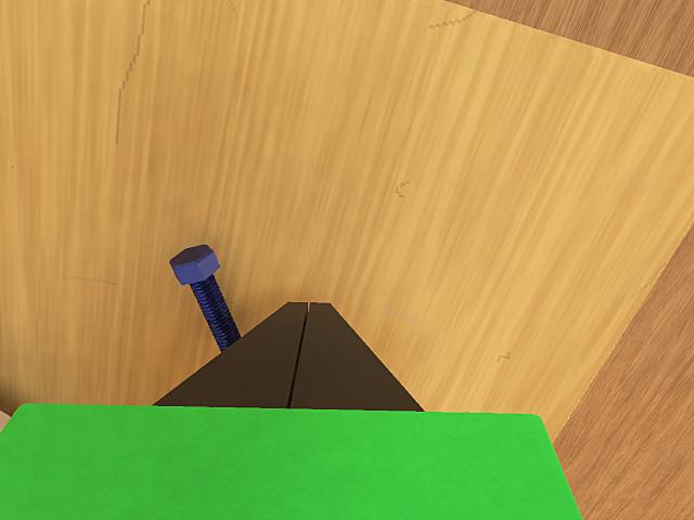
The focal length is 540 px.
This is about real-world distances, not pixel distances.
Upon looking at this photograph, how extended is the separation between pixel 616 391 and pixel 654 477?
0.353m

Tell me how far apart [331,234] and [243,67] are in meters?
0.053

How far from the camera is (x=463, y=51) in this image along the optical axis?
0.138m

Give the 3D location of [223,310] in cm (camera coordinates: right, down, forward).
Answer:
(-3.8, 1.6, 16.7)

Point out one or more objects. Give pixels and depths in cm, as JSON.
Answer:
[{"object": "bolt", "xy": [206, 290], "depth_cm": 16.2}]

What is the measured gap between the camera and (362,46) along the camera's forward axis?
0.138m

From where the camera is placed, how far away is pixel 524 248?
16.5 cm

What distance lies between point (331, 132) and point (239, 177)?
3.0 cm

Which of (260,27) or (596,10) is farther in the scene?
(596,10)

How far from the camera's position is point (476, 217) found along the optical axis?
16.0 cm

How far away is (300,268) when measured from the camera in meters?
0.169

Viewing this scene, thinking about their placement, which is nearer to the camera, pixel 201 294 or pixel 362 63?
pixel 362 63

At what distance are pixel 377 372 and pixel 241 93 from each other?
83mm

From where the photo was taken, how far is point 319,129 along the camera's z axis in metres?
0.148

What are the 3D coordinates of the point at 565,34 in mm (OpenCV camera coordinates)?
(381, -394, 934)

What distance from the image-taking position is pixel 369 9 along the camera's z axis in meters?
0.134

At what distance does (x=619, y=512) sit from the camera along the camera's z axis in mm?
1533

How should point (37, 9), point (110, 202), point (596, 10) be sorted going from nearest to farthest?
1. point (37, 9)
2. point (110, 202)
3. point (596, 10)
